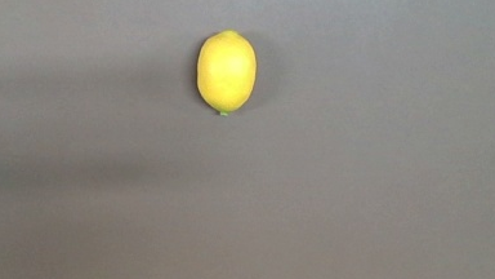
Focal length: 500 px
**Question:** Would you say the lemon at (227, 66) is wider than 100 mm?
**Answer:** No

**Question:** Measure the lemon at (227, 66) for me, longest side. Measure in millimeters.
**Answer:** 88 mm

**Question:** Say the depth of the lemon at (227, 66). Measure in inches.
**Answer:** 20.3 in

